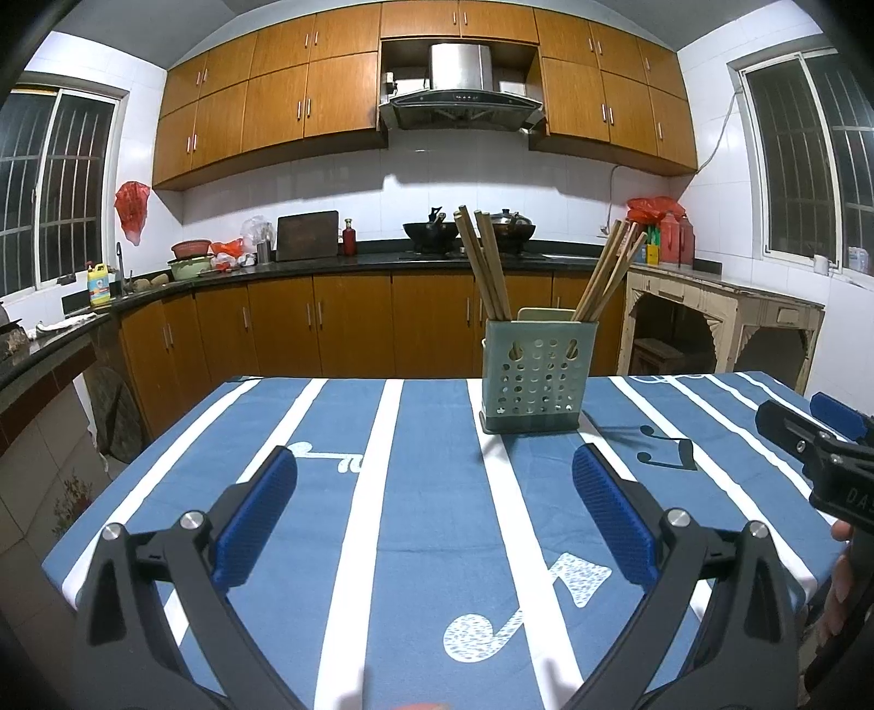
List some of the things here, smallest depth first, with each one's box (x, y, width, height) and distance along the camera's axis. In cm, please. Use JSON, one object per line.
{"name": "stainless steel range hood", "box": [380, 43, 163, 88], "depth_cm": 131.9}
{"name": "wooden cabinet", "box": [241, 65, 66, 87], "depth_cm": 135.4}
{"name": "wooden cabinet", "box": [304, 52, 74, 85], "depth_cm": 136.1}
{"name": "wooden cabinet", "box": [541, 58, 70, 84], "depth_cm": 137.9}
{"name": "wooden cabinet", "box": [602, 72, 56, 83], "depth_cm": 140.0}
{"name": "wooden cabinet", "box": [248, 276, 73, 101], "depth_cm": 156.0}
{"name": "wooden cabinet", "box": [194, 285, 65, 103], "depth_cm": 156.0}
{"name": "wooden cabinet", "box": [313, 274, 82, 104], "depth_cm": 157.1}
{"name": "wooden cabinet", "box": [392, 273, 82, 105], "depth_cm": 158.5}
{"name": "red bottle", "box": [342, 218, 15, 38], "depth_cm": 192.4}

